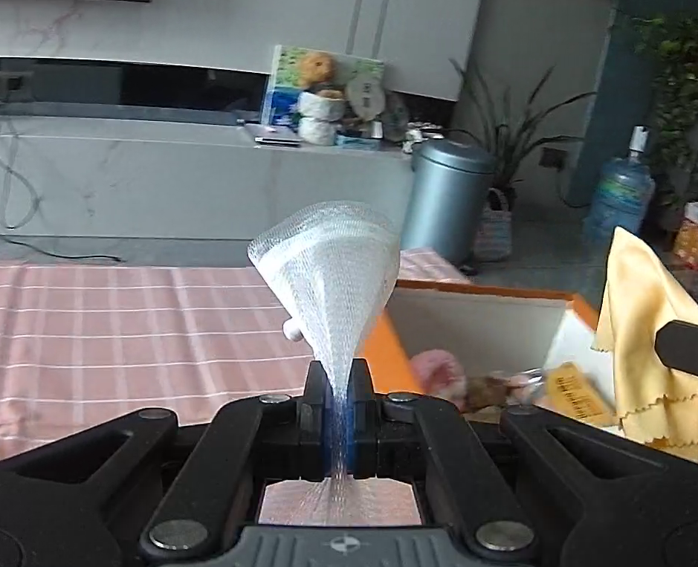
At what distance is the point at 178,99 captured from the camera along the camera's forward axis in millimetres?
1662

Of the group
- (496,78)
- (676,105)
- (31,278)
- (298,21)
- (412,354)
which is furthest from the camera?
(676,105)

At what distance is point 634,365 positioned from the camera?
11.24 inches

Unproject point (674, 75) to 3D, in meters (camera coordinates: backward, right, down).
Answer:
(-2.234, 1.596, -0.983)

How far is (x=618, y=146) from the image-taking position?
2.442 m

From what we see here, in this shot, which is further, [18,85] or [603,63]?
[603,63]

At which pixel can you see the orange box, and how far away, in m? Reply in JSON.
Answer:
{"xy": [488, 308], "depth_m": 0.483}

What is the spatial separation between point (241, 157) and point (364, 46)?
2.043ft

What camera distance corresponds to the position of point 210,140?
1566 millimetres

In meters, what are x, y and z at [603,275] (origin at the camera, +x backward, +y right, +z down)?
(-2.070, 1.022, -0.020)

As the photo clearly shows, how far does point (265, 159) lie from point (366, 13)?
0.647 meters

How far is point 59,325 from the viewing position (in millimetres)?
482

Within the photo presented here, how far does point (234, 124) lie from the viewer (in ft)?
5.783

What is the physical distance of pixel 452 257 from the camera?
179.5 cm

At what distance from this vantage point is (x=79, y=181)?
1.419 m

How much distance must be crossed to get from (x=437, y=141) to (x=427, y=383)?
4.764 feet

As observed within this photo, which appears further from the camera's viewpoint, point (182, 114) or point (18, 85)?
point (182, 114)

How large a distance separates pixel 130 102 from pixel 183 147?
0.313 m

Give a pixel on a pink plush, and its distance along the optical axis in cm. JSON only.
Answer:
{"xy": [435, 365], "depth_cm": 39.7}
